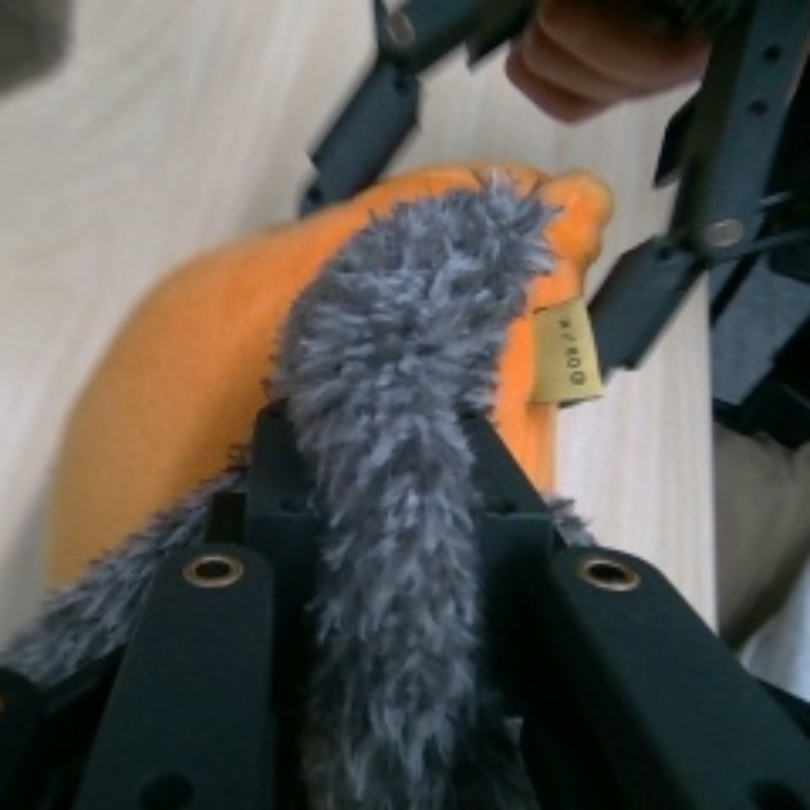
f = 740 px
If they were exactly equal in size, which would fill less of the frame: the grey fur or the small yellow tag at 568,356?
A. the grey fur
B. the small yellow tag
B.
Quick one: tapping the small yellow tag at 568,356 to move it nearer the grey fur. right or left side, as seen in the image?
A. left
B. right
B.
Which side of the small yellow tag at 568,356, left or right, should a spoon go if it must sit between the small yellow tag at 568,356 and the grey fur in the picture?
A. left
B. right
A.
